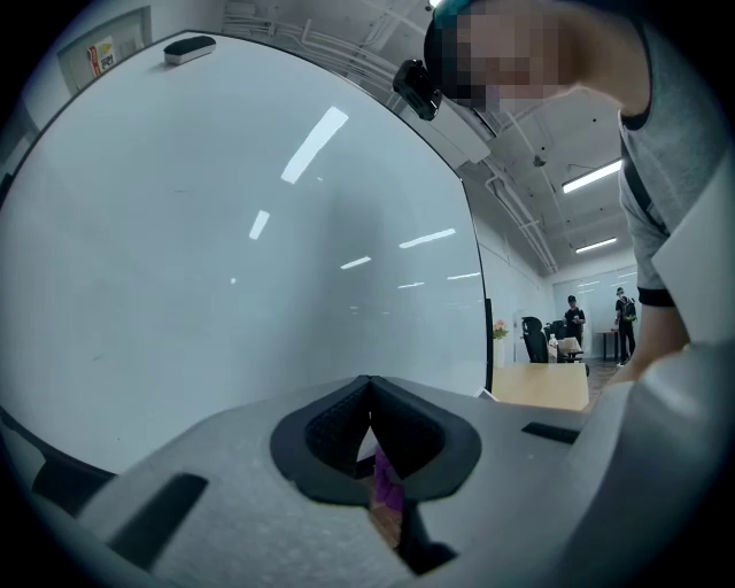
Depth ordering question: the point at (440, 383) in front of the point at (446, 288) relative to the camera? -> Yes
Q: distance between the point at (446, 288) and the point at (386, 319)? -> 20.5 centimeters
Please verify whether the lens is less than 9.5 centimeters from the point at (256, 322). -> No
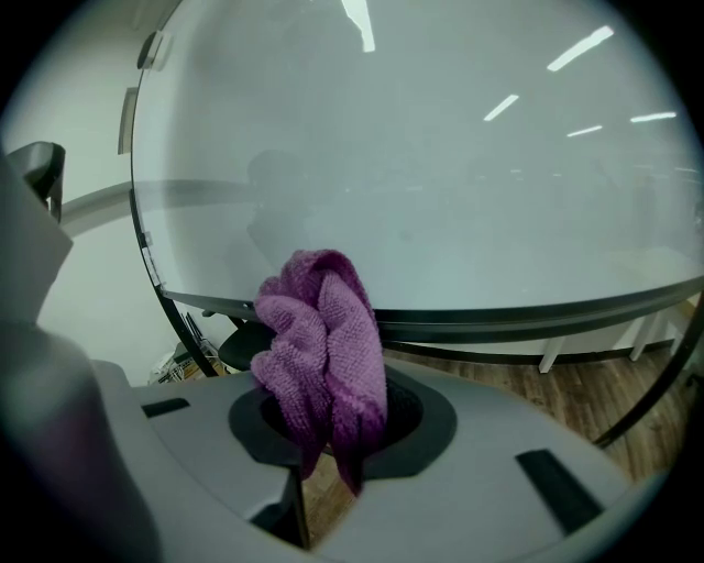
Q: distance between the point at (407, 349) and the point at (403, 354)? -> 4.3 centimeters
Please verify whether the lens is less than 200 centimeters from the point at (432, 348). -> Yes
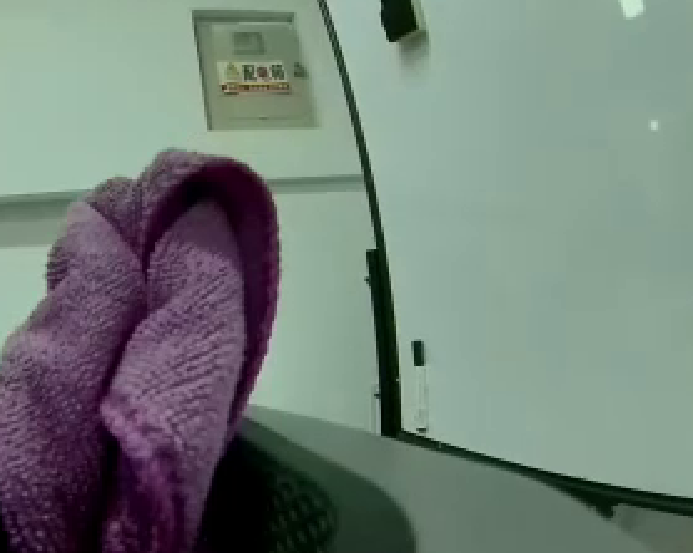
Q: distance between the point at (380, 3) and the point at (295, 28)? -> 104.2 centimeters
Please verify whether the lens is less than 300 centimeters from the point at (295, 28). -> Yes
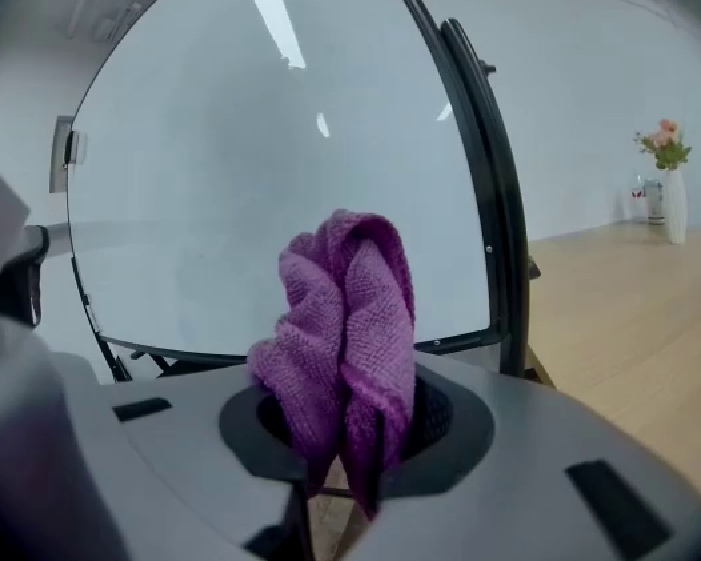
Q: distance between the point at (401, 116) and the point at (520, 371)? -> 28.8 centimeters
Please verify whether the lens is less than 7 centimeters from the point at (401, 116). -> No
